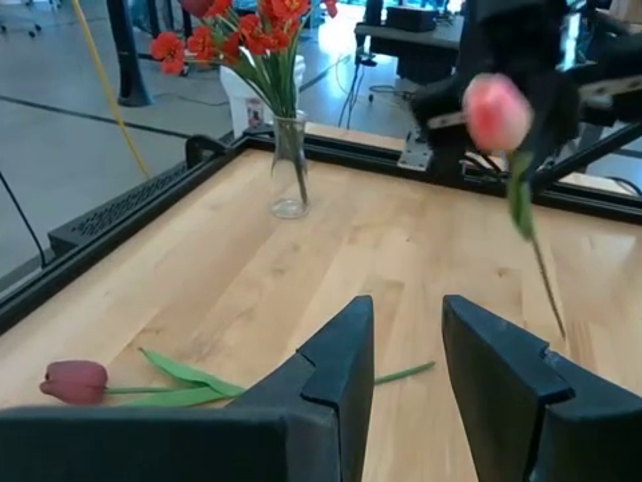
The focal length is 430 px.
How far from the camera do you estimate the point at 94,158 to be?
2876 millimetres

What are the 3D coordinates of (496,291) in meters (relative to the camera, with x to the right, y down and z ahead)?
(0.216, 0.062, 0.512)

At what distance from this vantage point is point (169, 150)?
3020 millimetres

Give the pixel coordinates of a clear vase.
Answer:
[288,174]

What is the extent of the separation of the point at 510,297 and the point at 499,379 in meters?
0.481

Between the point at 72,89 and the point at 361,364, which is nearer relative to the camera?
the point at 361,364

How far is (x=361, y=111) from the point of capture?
3578mm

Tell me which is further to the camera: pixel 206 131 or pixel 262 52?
pixel 206 131

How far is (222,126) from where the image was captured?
133.86 inches

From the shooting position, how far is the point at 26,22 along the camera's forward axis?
17.461ft

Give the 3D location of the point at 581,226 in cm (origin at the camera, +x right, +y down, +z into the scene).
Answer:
(41.2, -2.2, 64.5)

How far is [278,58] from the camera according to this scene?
49.1 centimetres

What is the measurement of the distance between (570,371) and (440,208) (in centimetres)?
63.3

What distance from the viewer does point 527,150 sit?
27.9 cm

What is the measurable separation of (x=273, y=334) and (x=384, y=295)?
13.7cm

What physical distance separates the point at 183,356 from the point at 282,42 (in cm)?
33.0

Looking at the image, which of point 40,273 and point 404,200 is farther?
point 404,200

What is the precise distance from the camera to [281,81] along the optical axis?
0.519m
